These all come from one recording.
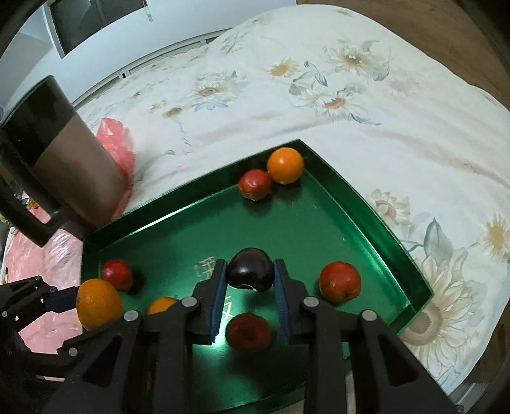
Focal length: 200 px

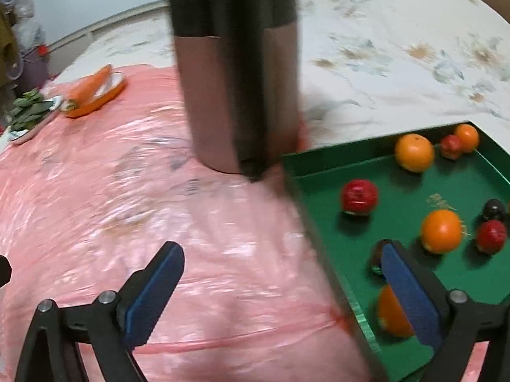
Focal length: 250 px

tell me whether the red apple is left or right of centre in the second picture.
Right.
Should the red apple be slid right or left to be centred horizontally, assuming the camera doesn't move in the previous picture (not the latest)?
Right.
